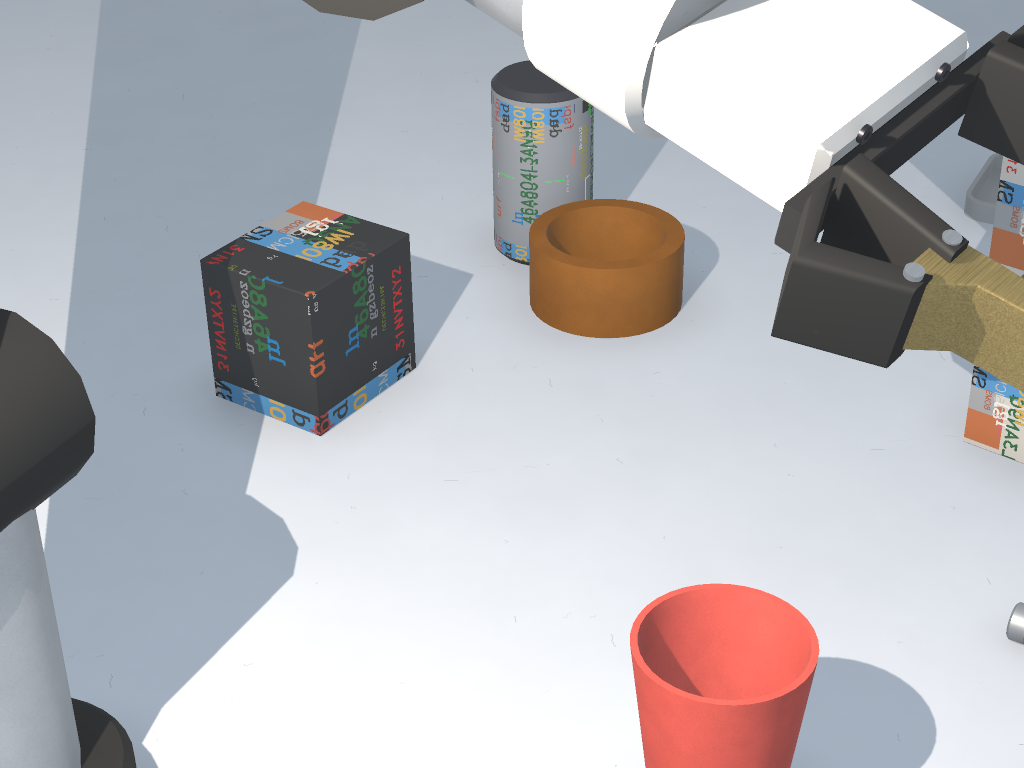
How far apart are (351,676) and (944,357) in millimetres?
440

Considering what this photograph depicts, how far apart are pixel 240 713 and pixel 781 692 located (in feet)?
0.873

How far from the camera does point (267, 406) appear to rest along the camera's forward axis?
1032mm

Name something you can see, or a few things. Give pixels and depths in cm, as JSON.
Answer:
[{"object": "box", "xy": [310, 315], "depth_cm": 97.5}]

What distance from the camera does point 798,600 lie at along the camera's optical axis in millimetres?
885

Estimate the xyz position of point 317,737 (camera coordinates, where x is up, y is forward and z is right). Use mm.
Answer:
(-159, 807, -87)

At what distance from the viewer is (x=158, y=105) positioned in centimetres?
143.1

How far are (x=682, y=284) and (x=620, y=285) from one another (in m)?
0.061

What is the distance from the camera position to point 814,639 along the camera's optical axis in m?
0.712

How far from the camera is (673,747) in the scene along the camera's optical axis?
70.6cm

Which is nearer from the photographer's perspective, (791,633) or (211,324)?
(791,633)

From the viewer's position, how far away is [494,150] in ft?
3.822

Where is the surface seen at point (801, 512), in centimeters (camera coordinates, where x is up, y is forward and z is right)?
(-6.8, 94.8, 15.3)

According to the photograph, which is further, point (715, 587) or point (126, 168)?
point (126, 168)

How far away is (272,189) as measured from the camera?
129.5 cm

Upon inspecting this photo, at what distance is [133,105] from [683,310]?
0.535 metres

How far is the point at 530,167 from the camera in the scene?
114.8 cm

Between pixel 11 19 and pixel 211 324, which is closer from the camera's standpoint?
pixel 211 324
